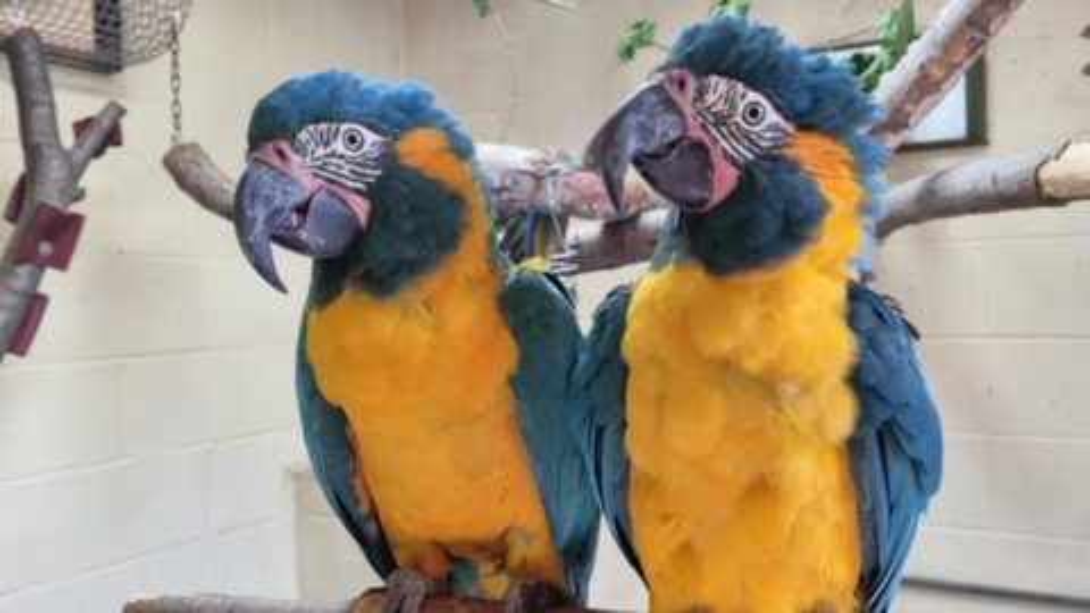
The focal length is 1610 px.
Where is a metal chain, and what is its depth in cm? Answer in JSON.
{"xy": [175, 78], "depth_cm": 169.9}
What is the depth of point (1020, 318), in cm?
169.4
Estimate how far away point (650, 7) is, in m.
1.901
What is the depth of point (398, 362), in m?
1.141
